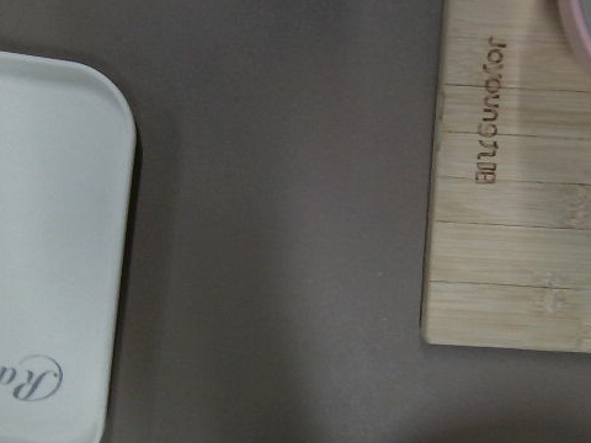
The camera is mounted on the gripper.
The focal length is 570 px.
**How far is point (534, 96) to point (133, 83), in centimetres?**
My estimate is 20.1 centimetres.

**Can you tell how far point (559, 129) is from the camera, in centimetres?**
Estimated at 27.0 centimetres.

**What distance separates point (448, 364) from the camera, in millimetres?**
Its depth is about 305 millimetres.

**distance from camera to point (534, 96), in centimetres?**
It's roughly 26.9 centimetres from the lens.

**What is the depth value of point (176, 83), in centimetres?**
Approximately 29.6 centimetres.

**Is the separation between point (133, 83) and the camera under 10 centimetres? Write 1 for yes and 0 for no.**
0

